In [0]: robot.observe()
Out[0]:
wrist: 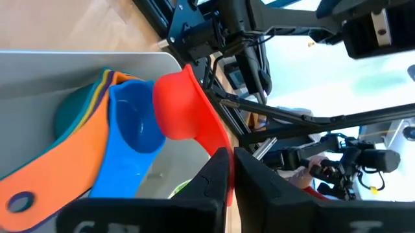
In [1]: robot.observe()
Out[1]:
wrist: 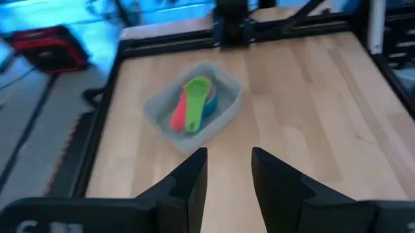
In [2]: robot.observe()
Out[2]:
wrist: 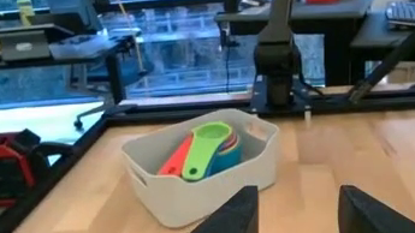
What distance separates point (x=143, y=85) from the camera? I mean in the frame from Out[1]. Approximately 607 mm
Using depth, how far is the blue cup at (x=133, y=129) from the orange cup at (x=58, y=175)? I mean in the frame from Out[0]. Approximately 74 mm
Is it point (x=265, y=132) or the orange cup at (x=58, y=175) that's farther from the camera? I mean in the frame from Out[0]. Point (x=265, y=132)
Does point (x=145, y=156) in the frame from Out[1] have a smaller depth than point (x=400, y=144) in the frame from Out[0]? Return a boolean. True
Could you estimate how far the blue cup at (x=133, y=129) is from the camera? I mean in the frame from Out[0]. Approximately 187 mm
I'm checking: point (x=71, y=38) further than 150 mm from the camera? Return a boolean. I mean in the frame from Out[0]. True
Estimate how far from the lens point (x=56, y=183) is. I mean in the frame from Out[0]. Approximately 118 mm
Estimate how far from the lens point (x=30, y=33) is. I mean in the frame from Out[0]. Approximately 173 mm
